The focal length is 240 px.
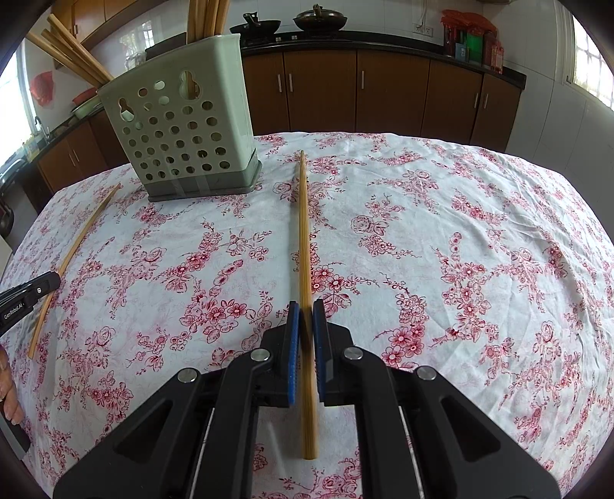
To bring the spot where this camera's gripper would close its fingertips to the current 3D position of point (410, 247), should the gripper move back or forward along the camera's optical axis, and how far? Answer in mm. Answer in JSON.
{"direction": "forward", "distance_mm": 32}

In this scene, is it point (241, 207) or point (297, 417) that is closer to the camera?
point (297, 417)

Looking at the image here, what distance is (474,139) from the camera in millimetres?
1170

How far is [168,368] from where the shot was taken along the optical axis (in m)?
0.11

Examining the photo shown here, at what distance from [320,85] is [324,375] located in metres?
1.35

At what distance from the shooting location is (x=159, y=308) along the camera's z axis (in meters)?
0.14

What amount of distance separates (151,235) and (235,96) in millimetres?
143

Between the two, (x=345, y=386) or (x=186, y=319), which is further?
(x=186, y=319)

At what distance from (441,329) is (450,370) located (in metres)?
0.03

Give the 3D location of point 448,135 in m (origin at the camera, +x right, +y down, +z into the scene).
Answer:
(0.913, -0.733, 1.193)

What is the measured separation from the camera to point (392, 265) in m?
0.15

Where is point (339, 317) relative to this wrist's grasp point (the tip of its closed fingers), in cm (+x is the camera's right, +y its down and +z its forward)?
(1.7, 0.2, 0.1)

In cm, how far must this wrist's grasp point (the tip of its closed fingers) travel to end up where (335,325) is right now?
3.3

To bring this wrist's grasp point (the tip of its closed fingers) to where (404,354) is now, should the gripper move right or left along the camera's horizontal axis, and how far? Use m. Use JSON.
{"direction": "right", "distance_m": 0.052}

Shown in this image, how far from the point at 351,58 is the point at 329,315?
131.5 cm

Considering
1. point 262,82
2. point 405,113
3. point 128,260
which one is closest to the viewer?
point 128,260

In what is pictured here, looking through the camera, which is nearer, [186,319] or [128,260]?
[186,319]

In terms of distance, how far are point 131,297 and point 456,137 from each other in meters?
1.71

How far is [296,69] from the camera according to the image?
982mm

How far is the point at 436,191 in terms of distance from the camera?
207 mm

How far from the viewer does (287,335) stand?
88mm

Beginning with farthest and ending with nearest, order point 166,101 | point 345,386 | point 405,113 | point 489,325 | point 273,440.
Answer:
1. point 405,113
2. point 166,101
3. point 489,325
4. point 273,440
5. point 345,386

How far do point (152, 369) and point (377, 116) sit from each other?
57.03 inches

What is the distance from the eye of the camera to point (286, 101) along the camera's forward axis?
1131 mm

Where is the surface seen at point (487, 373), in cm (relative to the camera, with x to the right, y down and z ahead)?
(10.6, 7.3, 9.4)

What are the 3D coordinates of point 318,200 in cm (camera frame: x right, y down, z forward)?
(1.0, -4.2, 20.0)

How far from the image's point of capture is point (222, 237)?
177 millimetres
